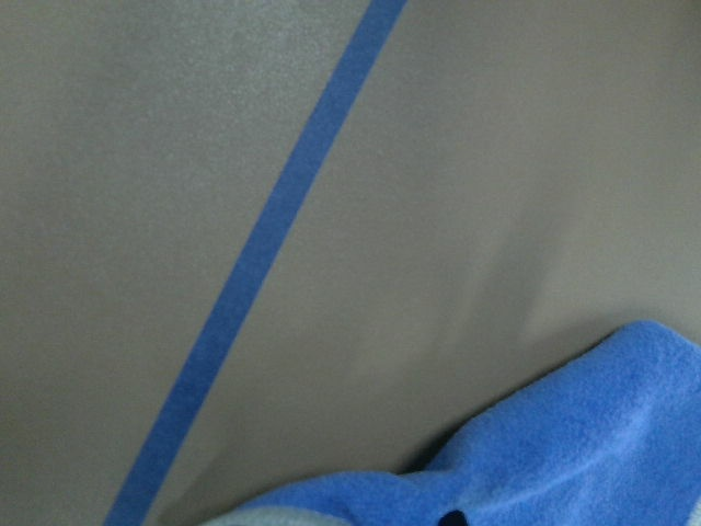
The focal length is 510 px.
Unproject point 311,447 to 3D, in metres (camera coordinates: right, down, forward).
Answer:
(-0.013, 0.061, 0.165)

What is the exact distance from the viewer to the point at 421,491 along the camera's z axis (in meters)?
0.148

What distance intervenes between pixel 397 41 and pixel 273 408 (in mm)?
125

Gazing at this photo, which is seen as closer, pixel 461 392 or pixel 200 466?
pixel 200 466

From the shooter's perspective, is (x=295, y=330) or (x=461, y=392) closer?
(x=295, y=330)

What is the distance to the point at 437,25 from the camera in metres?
0.171

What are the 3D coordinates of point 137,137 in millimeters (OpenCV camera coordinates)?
(-59, -34, 140)

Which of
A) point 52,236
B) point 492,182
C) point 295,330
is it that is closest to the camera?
point 52,236

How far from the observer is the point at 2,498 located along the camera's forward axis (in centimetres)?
13.4

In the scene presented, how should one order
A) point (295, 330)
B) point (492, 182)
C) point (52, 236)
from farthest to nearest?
point (492, 182)
point (295, 330)
point (52, 236)

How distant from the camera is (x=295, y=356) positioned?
161 millimetres

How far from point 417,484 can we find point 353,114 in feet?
0.380

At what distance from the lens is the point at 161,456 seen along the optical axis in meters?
0.148

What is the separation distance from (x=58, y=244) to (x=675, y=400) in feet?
0.737

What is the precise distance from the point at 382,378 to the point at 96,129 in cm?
11.6

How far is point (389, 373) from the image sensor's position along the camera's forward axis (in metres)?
0.174

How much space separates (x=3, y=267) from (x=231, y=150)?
2.65 inches

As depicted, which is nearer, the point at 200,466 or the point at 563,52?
the point at 200,466

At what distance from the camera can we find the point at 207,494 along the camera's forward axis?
15.3 centimetres

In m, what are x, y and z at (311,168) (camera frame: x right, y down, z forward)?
(-0.013, -0.029, 0.159)

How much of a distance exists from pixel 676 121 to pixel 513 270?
103 mm

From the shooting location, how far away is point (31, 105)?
5.15 inches

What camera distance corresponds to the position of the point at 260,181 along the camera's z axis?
0.505 feet
